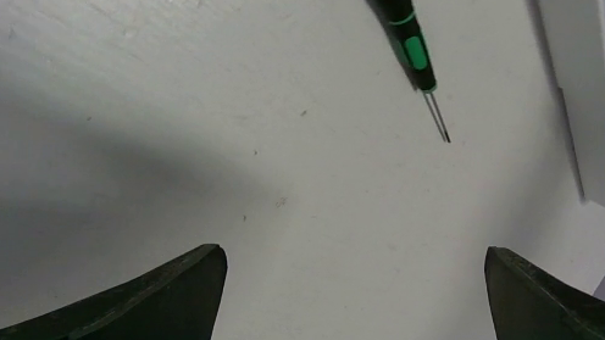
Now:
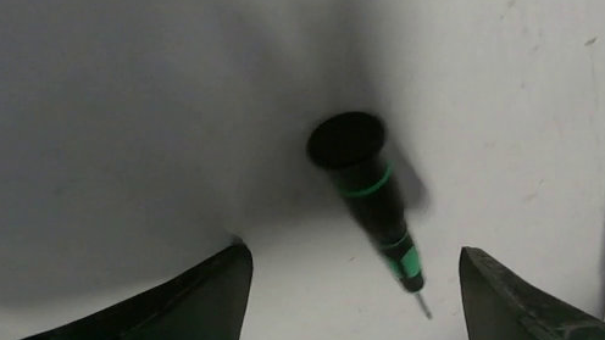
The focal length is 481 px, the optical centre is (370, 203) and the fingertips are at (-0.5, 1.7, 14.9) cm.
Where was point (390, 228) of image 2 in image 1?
[395, 4]
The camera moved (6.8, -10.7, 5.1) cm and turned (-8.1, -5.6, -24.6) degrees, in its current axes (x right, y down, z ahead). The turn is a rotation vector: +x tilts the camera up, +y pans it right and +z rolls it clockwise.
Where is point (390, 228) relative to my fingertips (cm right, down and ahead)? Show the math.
Match in image 1: (395, 4)
Lens distortion: small
Without the rotation = (395, 4) rotated by (8.1, 5.6, 24.6) degrees = (548, -41)
Parallax in y = -41 - 228 = -269 px
Pixels from centre = -41 - 203 = -244 px
Depth = (focal length * move down - pixels from centre * move ahead) / parallax = (481 * (-10.7) - (-244) * 5.1) / (-269) = (-5146.7 - (-1244.4)) / (-269) = -3902.3 / (-269) = 14.5 cm
Right of the camera = (x - centre x) * depth / focal length = (390 - 370) * 14.5 / 481 = 0.6 cm
Down from the camera = (y - centre y) * depth / focal length = (228 - 203) * 14.5 / 481 = 0.8 cm
Offset = (right, down, depth) - fingertips = (0.6, 0.8, 14.5) - (-0.5, 1.7, 14.9) = (1.1, -0.9, -0.4) cm
Would closing now pinch that exact spot? yes
